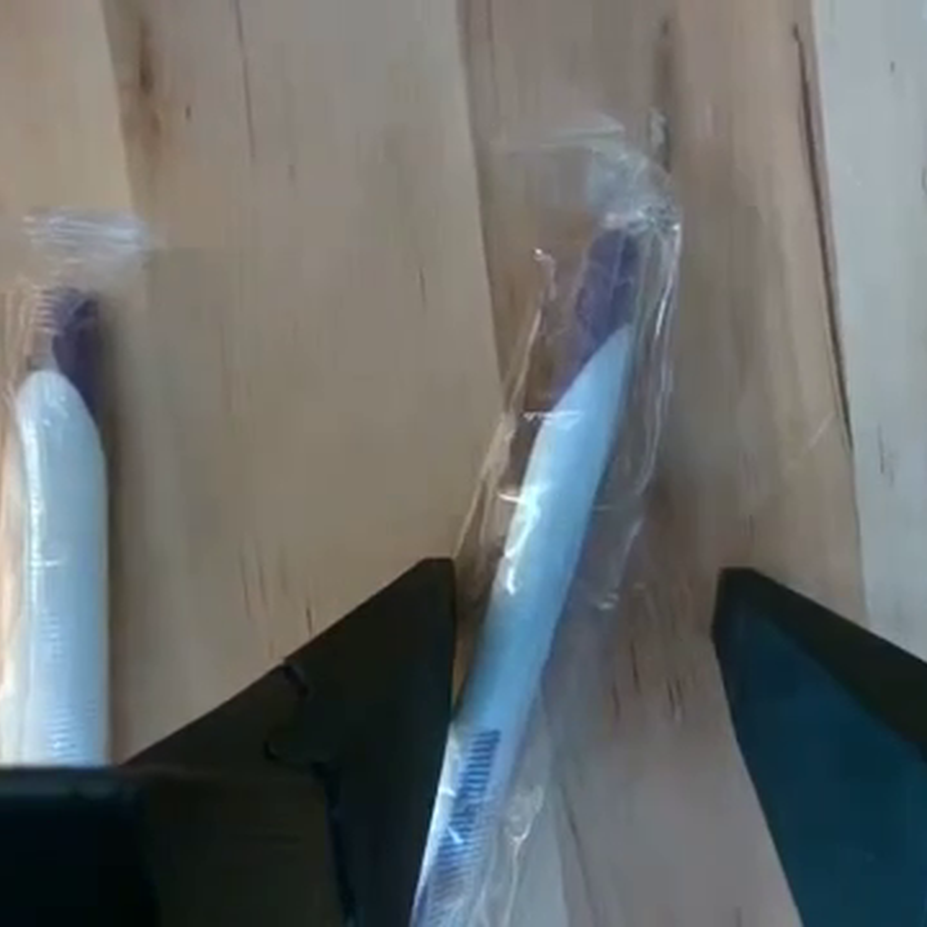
How should the jaws travel relative to themselves to get to the white brush seen at 547,529 in cm? Return JSON. Count right and down and forward as positive. -> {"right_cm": -0.6, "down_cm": -1.7, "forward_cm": -0.9}
